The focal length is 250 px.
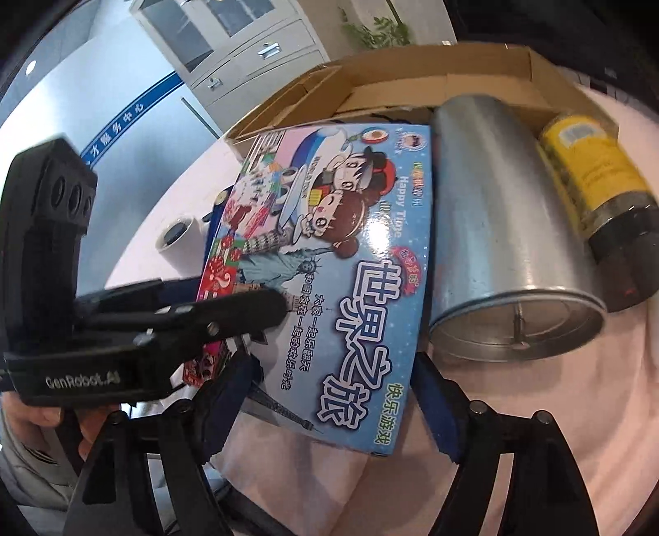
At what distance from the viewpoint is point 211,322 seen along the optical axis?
3.82 inches

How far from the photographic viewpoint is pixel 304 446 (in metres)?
0.135

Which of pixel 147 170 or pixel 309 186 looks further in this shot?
pixel 147 170

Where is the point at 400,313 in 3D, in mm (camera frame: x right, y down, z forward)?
(32, 13, 109)

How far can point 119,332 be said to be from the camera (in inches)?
2.93

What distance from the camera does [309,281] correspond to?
4.92 inches

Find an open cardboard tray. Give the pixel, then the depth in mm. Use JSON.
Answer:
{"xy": [412, 78], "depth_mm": 338}

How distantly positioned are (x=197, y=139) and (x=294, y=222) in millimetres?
1544

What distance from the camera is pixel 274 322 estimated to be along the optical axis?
12.0cm

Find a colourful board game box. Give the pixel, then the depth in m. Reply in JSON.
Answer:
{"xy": [342, 264], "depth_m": 0.122}

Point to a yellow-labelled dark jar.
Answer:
[593,173]

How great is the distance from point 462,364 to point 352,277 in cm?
8.1

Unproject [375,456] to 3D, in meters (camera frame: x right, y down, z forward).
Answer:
(0.027, 0.097, 0.118)

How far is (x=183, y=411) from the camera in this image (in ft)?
0.221

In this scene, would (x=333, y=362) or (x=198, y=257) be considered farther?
(x=198, y=257)

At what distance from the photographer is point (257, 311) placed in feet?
0.372

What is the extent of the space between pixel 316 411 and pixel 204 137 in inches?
64.08

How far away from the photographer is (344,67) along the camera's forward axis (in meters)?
0.377

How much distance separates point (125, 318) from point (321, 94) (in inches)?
16.07

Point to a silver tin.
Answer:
(503, 231)

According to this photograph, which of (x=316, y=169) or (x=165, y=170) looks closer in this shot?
(x=316, y=169)
